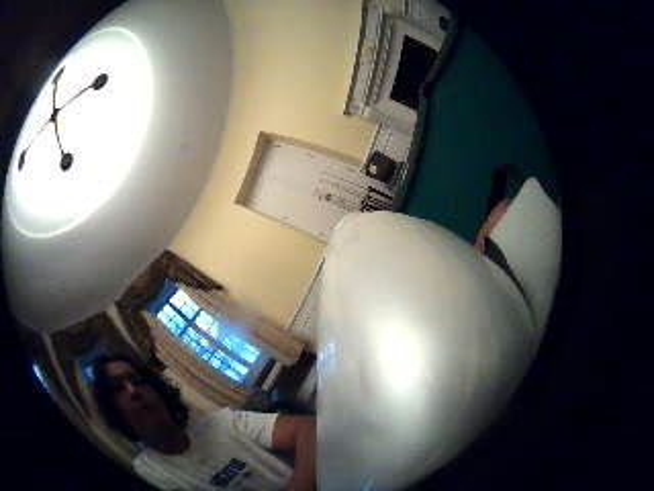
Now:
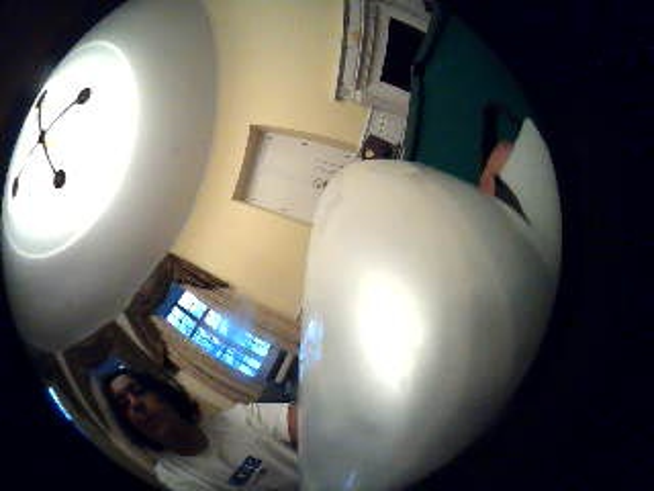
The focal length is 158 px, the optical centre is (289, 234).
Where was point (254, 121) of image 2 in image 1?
[264, 128]
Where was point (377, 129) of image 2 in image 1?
[382, 145]
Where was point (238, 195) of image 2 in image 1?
[240, 199]
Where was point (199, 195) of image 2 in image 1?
[202, 195]
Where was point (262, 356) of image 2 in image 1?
[250, 363]
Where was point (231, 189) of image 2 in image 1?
[235, 192]
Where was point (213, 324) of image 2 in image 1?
[203, 325]
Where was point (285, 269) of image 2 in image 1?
[281, 276]
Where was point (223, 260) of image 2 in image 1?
[220, 263]
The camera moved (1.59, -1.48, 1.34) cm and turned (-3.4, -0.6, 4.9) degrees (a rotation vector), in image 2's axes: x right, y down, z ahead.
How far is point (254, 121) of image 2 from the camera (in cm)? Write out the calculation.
In image 1: (264, 128)
Lens distortion: too large to triangulate
Depth by eye ≈ 239.5 cm
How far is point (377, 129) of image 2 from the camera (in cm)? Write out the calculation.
In image 1: (382, 145)
Lens distortion: too large to triangulate
Depth by eye ≈ 190.1 cm
